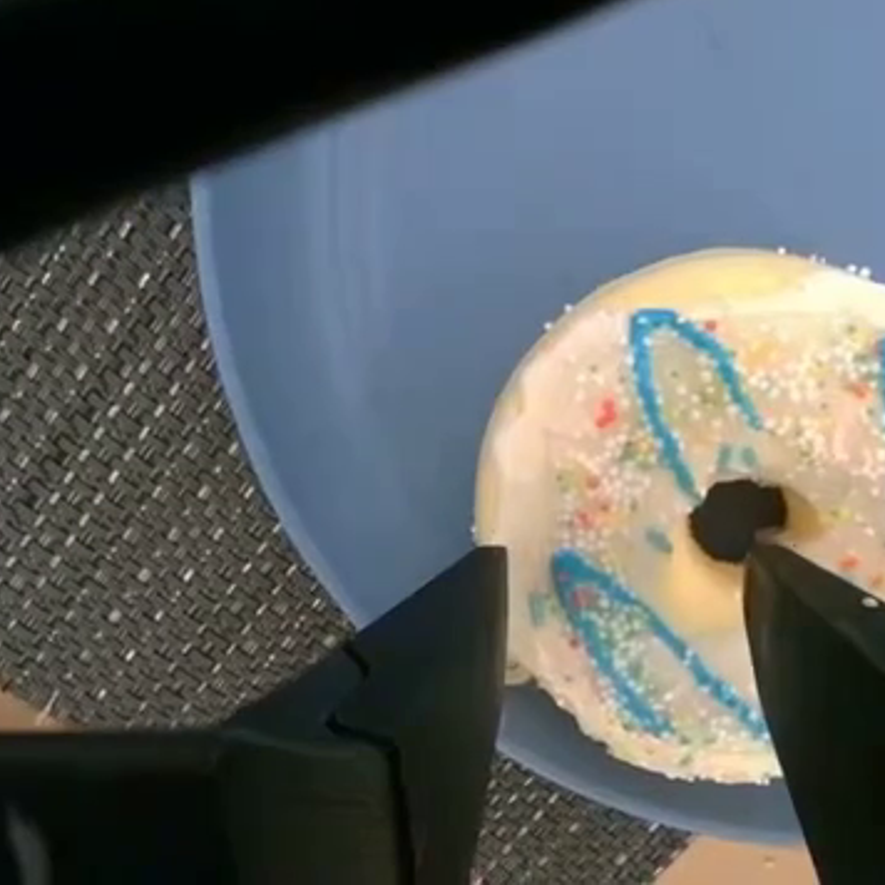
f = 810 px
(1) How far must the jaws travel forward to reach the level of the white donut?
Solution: about 6 mm
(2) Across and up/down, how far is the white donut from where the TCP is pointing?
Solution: 14 mm right, 30 mm up
